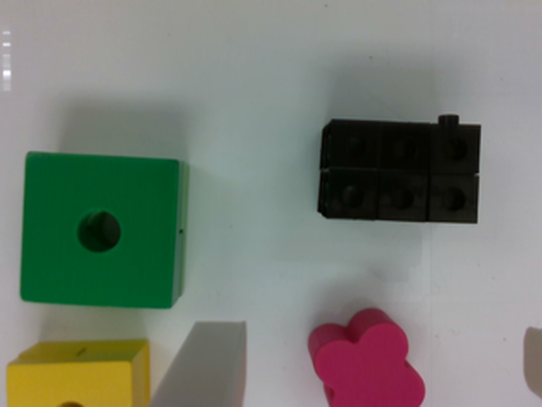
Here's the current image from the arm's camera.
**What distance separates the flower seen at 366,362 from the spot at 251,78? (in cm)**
13.2

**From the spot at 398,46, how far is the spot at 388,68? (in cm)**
1.1

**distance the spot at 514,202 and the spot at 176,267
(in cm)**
15.4

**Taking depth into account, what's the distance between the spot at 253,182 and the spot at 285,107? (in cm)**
3.7

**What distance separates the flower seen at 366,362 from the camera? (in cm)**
21.3

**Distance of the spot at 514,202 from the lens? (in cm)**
23.8

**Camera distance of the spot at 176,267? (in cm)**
21.7

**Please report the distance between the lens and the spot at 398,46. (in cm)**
23.5

